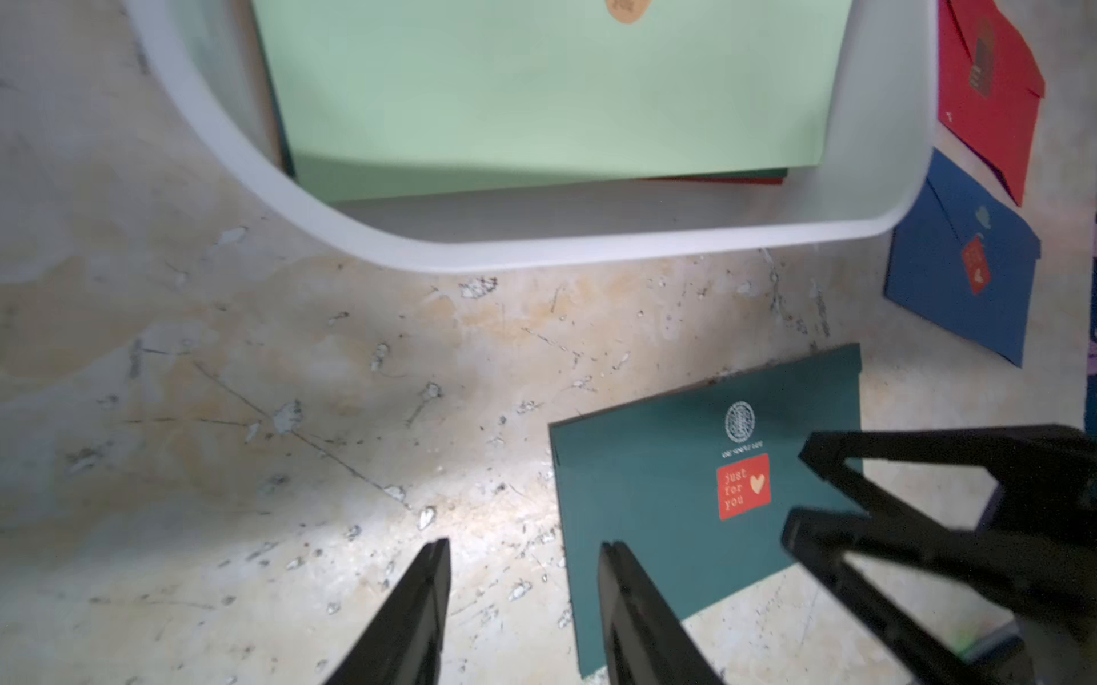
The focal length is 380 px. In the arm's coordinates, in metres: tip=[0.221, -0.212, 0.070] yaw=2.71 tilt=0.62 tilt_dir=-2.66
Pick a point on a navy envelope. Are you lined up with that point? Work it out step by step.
Navy envelope: at (965, 248)
Where the gripper would land if it went straight down: (471, 482)
Gap right in the image ≈ 0.385 m
Gap up in the image ≈ 0.120 m
Image right, in the arm's axes = (cos(yaw), sin(yaw)) = (cos(2.71), sin(2.71)) = (-0.908, 0.418)
Image up, in the arm's axes = (-sin(yaw), cos(yaw)) = (-0.418, -0.908)
Move = gap right * image right + gap up * image up = 0.385 * (-0.908, 0.418) + 0.120 * (-0.418, -0.908) = (-0.400, 0.052) m
New position = tip + move = (0.221, -0.212) + (-0.400, 0.052) = (-0.179, -0.160) m
Distance to move = sqrt((-0.400)^2 + 0.052^2) = 0.403 m
Lined up (within 0.02 m)? 0.403 >= 0.02, so no
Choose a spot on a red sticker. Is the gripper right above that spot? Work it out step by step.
Red sticker: at (744, 476)
Where the gripper would land if it went straight down: (471, 482)
Gap right in the image ≈ 0.151 m
Gap up in the image ≈ -0.016 m
Image right, in the arm's axes = (cos(yaw), sin(yaw)) = (cos(2.71), sin(2.71)) = (-0.908, 0.418)
Image up, in the arm's axes = (-sin(yaw), cos(yaw)) = (-0.418, -0.908)
Move = gap right * image right + gap up * image up = 0.151 * (-0.908, 0.418) + (-0.016) * (-0.418, -0.908) = (-0.130, 0.078) m
New position = tip + move = (0.221, -0.212) + (-0.130, 0.078) = (0.091, -0.134) m
Distance to move = sqrt((-0.130)^2 + 0.078^2) = 0.152 m
Lined up (within 0.02 m)? 0.152 >= 0.02, so no
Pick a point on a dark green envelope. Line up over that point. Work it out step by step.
Dark green envelope: at (637, 458)
Where the gripper would land if it went straight down: (471, 482)
Gap right in the image ≈ 0.080 m
Gap up in the image ≈ 0.001 m
Image right, in the arm's axes = (cos(yaw), sin(yaw)) = (cos(2.71), sin(2.71)) = (-0.908, 0.418)
Image up, in the arm's axes = (-sin(yaw), cos(yaw)) = (-0.418, -0.908)
Move = gap right * image right + gap up * image up = 0.080 * (-0.908, 0.418) + 0.001 * (-0.418, -0.908) = (-0.073, 0.033) m
New position = tip + move = (0.221, -0.212) + (-0.073, 0.033) = (0.148, -0.179) m
Distance to move = sqrt((-0.073)^2 + 0.033^2) = 0.080 m
Lined up before the move (within 0.02 m)? 0.080 >= 0.02, so no
